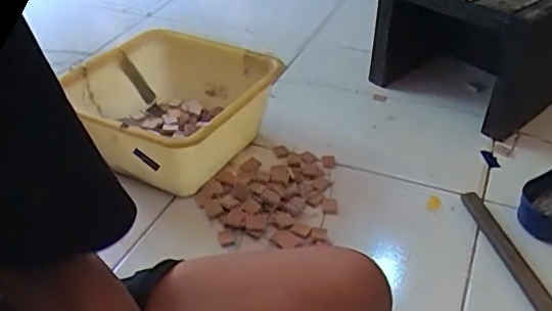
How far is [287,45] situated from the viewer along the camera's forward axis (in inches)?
60.32

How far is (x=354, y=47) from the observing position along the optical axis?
1.19m

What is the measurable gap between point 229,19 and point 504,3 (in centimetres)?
93.1

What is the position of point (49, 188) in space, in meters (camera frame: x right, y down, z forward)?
(-0.148, 0.022, 0.385)

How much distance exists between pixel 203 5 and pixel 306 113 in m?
0.77

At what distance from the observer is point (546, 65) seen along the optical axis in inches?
36.52

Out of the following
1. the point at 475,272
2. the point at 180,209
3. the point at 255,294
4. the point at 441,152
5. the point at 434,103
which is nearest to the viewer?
the point at 255,294

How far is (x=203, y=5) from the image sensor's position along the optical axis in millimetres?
1711

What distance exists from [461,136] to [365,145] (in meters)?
0.15

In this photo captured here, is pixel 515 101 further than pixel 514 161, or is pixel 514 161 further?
pixel 515 101

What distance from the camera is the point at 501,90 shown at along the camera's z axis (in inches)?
40.75

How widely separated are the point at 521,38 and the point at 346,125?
0.31m

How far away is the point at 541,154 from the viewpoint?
2.855 feet

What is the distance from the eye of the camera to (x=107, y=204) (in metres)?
0.40

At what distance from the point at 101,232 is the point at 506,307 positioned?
0.48 meters

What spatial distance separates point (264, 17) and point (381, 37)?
0.53 m

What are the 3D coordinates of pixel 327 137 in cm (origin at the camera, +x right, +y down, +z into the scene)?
(9.0, -3.1, 103.1)

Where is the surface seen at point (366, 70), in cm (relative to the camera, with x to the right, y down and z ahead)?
(17.2, -16.2, 112.3)

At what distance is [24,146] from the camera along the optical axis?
1.206 ft

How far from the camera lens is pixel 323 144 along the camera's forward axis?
1.04 meters

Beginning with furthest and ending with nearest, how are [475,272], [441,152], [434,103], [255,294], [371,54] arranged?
[371,54]
[434,103]
[441,152]
[475,272]
[255,294]

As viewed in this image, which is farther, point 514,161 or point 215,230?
point 514,161

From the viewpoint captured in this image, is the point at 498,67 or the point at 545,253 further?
the point at 498,67
